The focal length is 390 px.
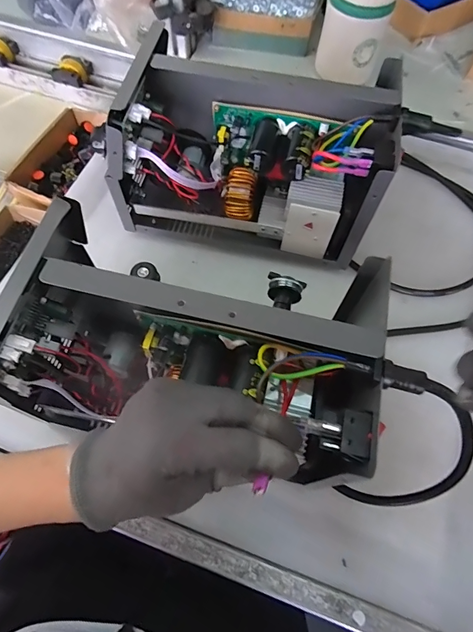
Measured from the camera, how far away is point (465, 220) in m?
0.512

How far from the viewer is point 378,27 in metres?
0.558

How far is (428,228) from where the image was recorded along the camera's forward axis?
1.698 feet

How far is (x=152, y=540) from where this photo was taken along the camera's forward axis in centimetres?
35.0

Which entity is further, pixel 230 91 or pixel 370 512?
pixel 230 91

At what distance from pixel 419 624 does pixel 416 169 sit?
1.714ft

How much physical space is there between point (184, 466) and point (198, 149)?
37.9 cm

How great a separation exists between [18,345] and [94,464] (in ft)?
0.306

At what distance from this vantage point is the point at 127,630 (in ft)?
1.082

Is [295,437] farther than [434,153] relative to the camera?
No

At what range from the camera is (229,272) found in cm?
47.9

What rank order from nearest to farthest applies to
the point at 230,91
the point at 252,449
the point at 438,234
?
the point at 252,449
the point at 230,91
the point at 438,234

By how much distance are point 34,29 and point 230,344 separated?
30.61 inches

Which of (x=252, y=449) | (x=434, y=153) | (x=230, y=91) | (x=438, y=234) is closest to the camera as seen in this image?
(x=252, y=449)

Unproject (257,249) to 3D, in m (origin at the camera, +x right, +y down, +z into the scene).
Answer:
(0.027, -0.082, 0.480)

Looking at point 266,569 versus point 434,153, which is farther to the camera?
point 434,153

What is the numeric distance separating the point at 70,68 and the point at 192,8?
242 millimetres

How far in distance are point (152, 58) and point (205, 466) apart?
0.369 meters

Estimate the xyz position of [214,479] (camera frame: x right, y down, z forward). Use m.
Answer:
(-0.013, 0.092, 0.219)

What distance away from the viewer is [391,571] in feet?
1.145

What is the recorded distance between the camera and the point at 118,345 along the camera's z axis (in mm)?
349

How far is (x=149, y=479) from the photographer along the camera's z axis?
201 mm

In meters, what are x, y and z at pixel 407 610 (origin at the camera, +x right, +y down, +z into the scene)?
(0.147, 0.254, 0.335)
